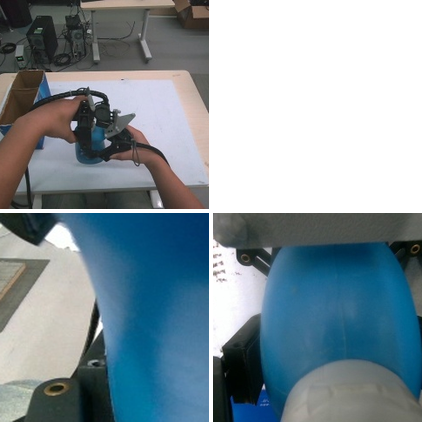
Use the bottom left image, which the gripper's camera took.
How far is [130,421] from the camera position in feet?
0.250

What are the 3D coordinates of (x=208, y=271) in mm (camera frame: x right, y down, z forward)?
(17, -8, 43)

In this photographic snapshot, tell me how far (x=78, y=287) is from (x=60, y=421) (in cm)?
144.0

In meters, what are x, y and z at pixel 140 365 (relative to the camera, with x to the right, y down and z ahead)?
(0.008, 0.011, 0.062)

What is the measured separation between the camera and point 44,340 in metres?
1.238

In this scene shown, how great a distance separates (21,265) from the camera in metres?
1.667

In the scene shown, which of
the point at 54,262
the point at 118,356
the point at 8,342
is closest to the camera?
the point at 118,356

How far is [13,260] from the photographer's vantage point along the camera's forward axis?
5.834ft

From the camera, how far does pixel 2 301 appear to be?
147.7 cm

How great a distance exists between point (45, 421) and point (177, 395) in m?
0.032

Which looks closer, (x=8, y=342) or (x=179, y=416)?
(x=179, y=416)

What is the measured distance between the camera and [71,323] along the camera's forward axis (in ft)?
4.234

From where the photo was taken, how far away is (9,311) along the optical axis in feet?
4.625

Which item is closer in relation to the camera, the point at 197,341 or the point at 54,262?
the point at 197,341

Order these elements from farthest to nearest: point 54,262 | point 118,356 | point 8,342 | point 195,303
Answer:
point 54,262 → point 8,342 → point 118,356 → point 195,303

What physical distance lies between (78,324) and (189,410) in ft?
4.021

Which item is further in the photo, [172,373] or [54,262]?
[54,262]

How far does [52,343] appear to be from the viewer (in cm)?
121.5

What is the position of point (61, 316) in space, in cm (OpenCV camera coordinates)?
(-18.6, -0.5, 133.8)

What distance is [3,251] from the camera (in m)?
1.870

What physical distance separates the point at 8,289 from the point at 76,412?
1545 millimetres
